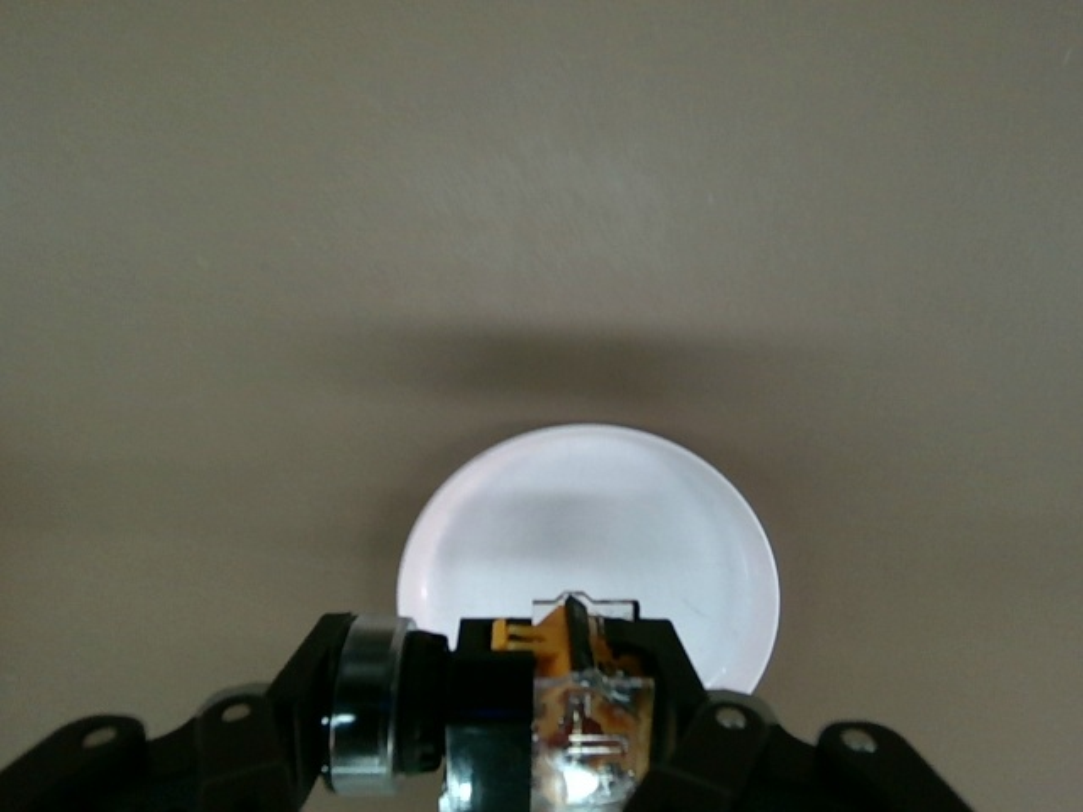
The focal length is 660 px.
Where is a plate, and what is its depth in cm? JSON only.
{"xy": [594, 506], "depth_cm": 32.3}
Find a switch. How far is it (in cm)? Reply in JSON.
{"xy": [569, 709], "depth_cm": 12.7}
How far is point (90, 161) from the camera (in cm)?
30.0
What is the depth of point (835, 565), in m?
0.326
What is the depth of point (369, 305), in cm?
30.8
